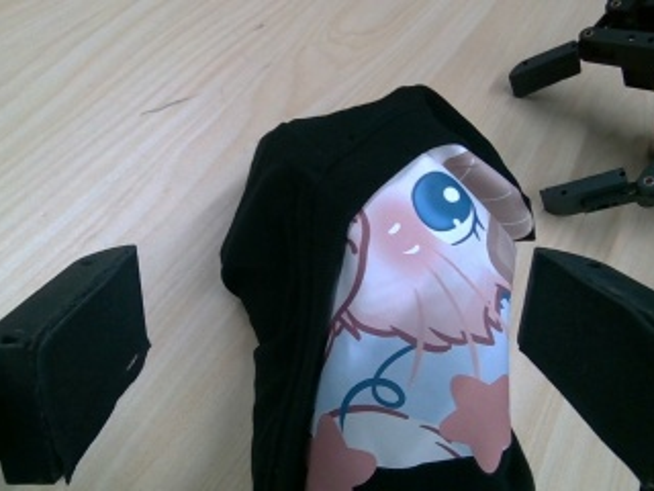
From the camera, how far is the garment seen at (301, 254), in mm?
Its depth is about 144 mm.

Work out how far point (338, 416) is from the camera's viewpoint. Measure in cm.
Close to 12.7 cm.

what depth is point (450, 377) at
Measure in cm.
Around 12.1 cm.

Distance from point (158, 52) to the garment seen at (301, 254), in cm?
I'd say 18.9 cm.

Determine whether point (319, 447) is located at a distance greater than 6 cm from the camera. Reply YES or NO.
YES

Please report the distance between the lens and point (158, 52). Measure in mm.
Looks like 258 mm.

